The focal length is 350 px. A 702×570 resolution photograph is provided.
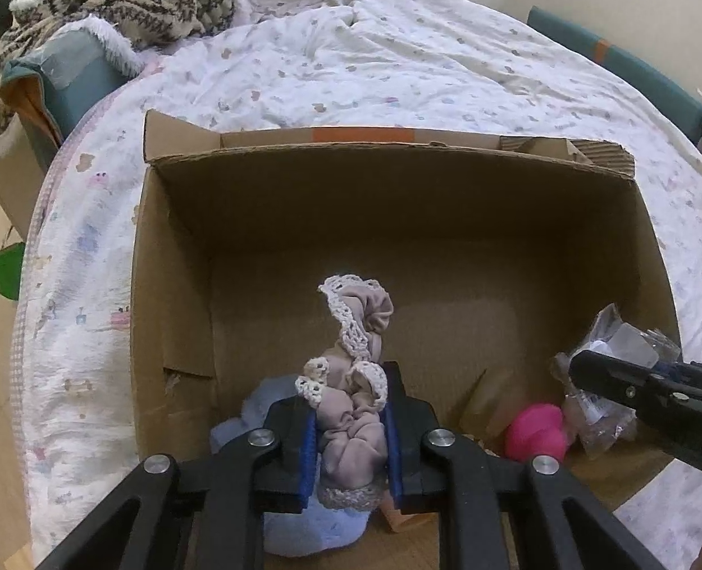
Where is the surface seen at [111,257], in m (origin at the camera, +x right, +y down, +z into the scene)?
(-0.209, -0.023, 0.249)

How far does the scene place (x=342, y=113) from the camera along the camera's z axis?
1.529 ft

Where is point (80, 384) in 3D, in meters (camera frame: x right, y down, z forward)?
(-0.193, 0.072, 0.184)

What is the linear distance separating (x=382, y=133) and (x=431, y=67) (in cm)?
47.0

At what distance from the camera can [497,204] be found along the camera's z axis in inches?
7.59

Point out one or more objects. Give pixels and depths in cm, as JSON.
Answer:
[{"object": "bag", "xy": [615, 348], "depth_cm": 14.2}, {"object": "mauve scrunchie", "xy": [357, 325], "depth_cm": 11.0}, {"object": "quilt", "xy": [413, 56], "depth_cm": 65.9}, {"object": "open cardboard box", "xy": [172, 258], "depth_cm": 14.2}]

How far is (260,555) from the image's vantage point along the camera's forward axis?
0.167 ft

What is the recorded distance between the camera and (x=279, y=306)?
0.213 m

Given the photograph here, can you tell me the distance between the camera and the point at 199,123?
1.264 feet

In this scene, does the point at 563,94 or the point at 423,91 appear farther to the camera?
the point at 563,94

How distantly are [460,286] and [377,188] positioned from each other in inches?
4.15

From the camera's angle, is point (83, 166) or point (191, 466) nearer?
point (191, 466)

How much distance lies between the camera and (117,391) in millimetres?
195

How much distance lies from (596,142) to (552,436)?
0.712 feet

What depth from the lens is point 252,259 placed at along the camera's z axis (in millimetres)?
219

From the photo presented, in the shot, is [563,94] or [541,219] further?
[563,94]

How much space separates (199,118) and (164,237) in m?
0.350

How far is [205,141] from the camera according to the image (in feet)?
0.719
